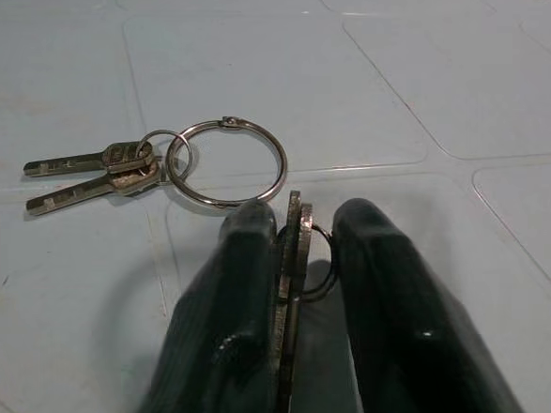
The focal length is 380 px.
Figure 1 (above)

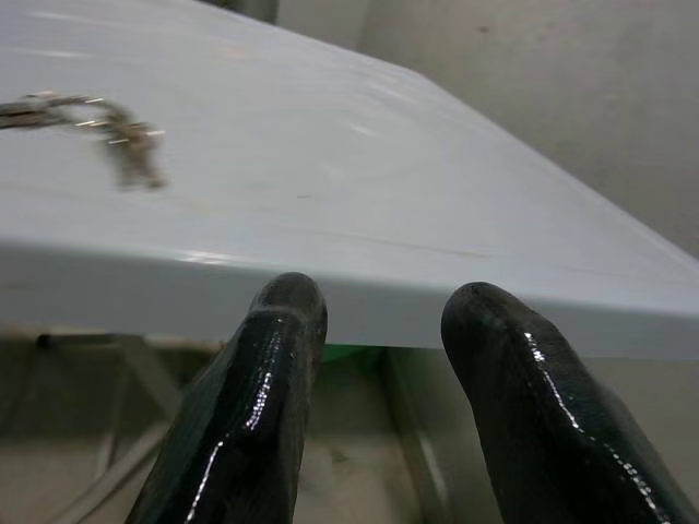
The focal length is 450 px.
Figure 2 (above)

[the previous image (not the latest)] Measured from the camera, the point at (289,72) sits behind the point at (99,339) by 8 cm.
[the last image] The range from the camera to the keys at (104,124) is 24 cm.
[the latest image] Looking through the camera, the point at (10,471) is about 78 cm away.
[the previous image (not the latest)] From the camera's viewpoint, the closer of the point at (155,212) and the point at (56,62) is the point at (155,212).
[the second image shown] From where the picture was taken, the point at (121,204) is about 19 cm away.
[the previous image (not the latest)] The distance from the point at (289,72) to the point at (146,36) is 7 cm.
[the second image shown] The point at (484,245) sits 25 cm from the camera.
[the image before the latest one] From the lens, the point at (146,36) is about 18 cm away.
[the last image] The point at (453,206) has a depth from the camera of 29 cm.
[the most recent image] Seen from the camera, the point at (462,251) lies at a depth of 24 cm.
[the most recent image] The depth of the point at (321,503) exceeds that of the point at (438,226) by 58 cm.
